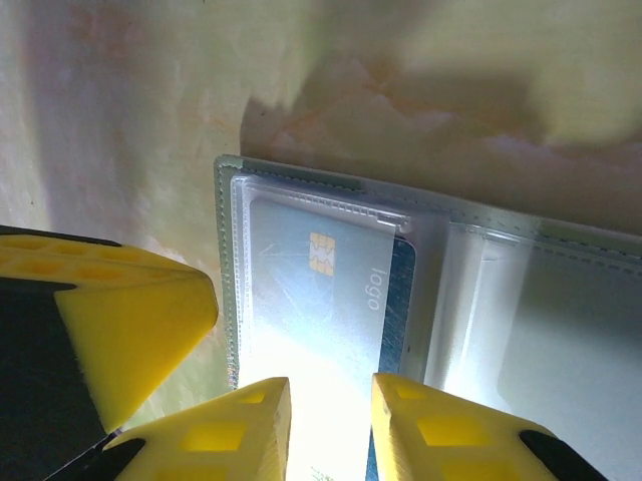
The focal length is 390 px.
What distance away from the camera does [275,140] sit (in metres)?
0.123

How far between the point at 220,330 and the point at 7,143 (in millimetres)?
270

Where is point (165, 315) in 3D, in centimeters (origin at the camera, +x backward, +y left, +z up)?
(-9.8, 4.0, -1.9)

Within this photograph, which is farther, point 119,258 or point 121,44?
point 121,44

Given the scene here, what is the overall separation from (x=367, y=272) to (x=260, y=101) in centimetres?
6.6

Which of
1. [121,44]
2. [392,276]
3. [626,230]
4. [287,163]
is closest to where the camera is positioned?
[626,230]

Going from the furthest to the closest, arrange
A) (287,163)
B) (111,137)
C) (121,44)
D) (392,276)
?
(111,137)
(121,44)
(287,163)
(392,276)

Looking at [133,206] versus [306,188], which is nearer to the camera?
[306,188]

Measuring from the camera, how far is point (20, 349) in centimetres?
7.9

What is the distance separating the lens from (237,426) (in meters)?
0.070

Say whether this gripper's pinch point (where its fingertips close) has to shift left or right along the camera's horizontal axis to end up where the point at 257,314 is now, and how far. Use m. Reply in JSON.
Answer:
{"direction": "left", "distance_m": 0.024}

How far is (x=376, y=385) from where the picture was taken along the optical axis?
0.276 ft

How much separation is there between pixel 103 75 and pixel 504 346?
200mm

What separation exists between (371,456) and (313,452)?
2.8 cm

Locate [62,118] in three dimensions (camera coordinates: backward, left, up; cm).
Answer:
(-22.6, 15.3, 7.2)

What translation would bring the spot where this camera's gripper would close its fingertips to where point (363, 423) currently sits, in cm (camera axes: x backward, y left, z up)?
(-2.0, -1.0, -1.6)

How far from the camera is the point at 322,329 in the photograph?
0.112m

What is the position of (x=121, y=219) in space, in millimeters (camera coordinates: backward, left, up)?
(-210, 109, 11)

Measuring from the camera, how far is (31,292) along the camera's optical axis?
7.8cm

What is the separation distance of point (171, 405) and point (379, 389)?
0.201 metres

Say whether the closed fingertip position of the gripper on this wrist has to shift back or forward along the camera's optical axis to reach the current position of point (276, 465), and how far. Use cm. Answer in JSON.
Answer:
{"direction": "back", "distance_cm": 1.9}

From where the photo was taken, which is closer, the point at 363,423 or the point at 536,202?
the point at 536,202

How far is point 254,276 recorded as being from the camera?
0.126m

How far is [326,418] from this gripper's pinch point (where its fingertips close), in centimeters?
3.6

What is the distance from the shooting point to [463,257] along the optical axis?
85mm

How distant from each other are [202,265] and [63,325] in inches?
3.55

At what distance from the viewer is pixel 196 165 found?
0.505 ft
